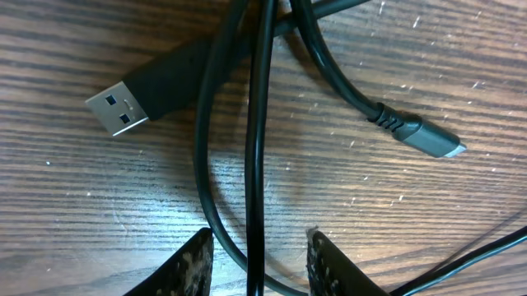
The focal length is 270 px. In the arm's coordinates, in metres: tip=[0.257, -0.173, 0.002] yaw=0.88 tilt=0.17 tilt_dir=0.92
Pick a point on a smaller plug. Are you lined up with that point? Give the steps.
Smaller plug: pixel (414, 131)
Spot straight below the gripper: (256, 218)
Gap right in the picture ≈ 0.057 m
Gap up in the picture ≈ 0.037 m
Picture right, in the arm's axes = (cos(yaw), sin(yaw)) = (cos(0.88), sin(0.88)) = (0.637, 0.771)
Picture up, in the arm's axes = (-sin(yaw), cos(yaw)) = (-0.771, 0.637)
Move = gap right × picture right + gap up × picture up = 0.057 × (0.637, 0.771) + 0.037 × (-0.771, 0.637) = (0.008, 0.068) m
New position = tip + move = (0.257, -0.173) + (0.008, 0.068) = (0.265, -0.105) m
Length of the move = √(0.008² + 0.068²) = 0.068 m
Lined up (within 0.02 m)? 0.068 ≥ 0.02, so no
